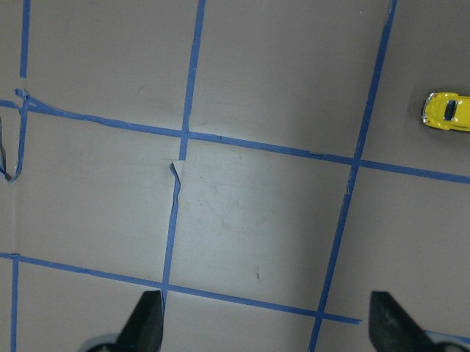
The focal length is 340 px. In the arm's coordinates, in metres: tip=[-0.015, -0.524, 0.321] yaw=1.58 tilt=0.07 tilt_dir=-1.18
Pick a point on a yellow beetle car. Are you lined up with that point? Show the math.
Yellow beetle car: pixel (446, 111)
Spot straight below the gripper: (263, 184)
Error right in the picture ≈ 0.227 m
Error up in the picture ≈ 0.096 m
Picture right, in the arm's axes = (cos(yaw), sin(yaw)) = (cos(1.58), sin(1.58)) = (-0.009, 1.000)
Picture up, in the arm's axes = (-sin(yaw), cos(yaw)) = (-1.000, -0.009)
Move = error right × picture right + error up × picture up = 0.227 × (-0.009, 1.000) + 0.096 × (-1.000, -0.009) = (-0.098, 0.226) m
Goal = tip + move = (-0.015, -0.524) + (-0.098, 0.226) = (-0.113, -0.298) m
Length of the move = √((-0.098)² + 0.226²) = 0.246 m
Lined up (within 0.02 m)? 0.246 ≥ 0.02, so no
